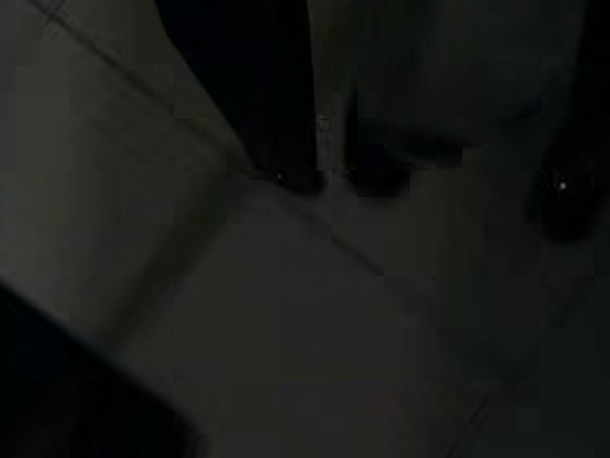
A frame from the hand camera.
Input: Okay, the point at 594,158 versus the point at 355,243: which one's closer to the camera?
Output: the point at 594,158
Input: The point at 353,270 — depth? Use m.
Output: 0.609 m
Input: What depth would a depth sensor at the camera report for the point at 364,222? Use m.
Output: 0.610 m
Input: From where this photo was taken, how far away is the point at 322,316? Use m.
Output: 0.609 m
